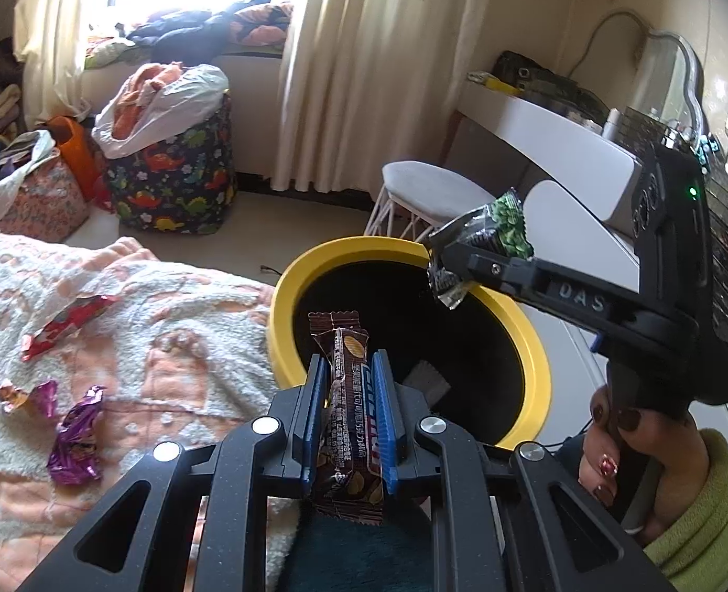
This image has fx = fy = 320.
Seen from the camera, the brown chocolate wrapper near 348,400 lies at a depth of 10 centimetres.
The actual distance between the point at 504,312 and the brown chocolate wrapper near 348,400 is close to 29 centimetres.
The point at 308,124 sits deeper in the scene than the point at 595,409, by 93 centimetres.
